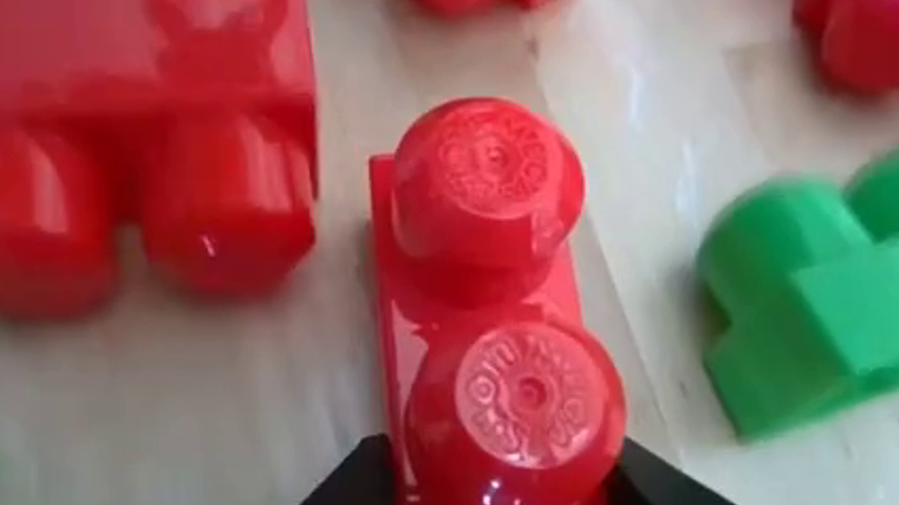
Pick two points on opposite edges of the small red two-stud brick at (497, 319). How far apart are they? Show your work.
Real size ≈ 3.0 cm
Opposite edges: (381, 330), (579, 313)
Size in pixels = √((579 − 381)² + (330 − 313)²) = 199 px
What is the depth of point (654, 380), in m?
0.128
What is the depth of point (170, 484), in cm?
11.0
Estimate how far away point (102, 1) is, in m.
0.102
